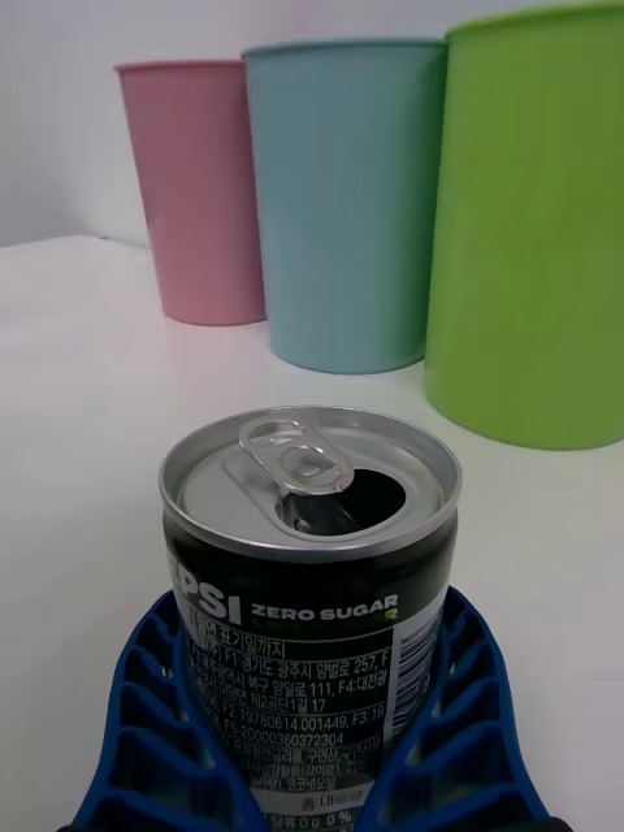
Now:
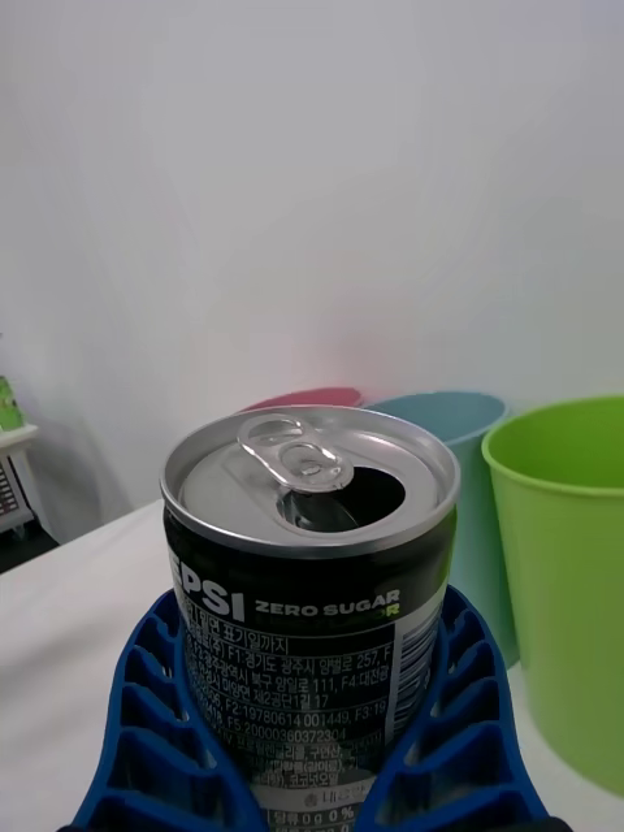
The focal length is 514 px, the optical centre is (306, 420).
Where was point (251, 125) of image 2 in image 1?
out of view
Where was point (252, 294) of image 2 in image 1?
out of view
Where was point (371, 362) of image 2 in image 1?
[307, 28]
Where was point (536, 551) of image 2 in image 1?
[487, 136]
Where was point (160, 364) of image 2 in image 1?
[34, 55]
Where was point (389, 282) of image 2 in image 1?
out of view
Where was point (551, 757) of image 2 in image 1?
[440, 417]
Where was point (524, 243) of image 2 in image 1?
out of view
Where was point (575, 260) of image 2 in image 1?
out of view
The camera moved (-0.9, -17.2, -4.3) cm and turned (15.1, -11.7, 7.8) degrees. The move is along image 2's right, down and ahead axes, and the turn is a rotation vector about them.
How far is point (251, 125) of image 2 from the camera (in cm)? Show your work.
Same point in image 1: out of view, so can't triangulate
Estimated depth ≈ 60.4 cm
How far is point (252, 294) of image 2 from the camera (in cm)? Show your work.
Same point in image 1: out of view, so can't triangulate
Estimated depth ≈ 71.9 cm
